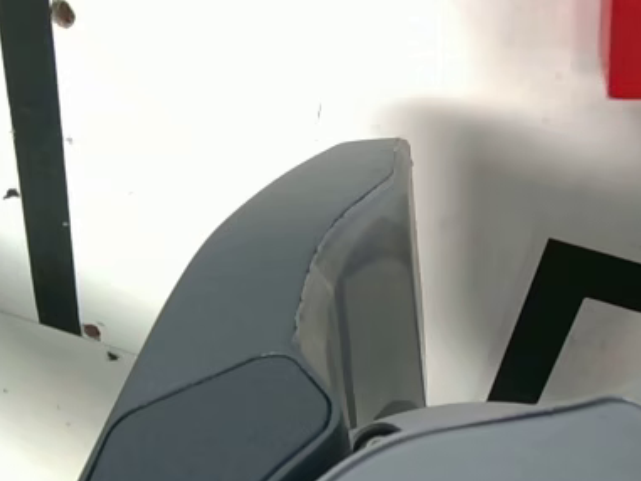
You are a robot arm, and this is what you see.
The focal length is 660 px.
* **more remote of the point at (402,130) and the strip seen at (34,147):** strip seen at (34,147)
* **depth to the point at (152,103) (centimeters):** 22
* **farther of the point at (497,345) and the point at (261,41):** point at (497,345)
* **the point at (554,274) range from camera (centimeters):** 21
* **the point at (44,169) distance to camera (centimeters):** 25
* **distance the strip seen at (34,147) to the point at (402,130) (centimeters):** 14
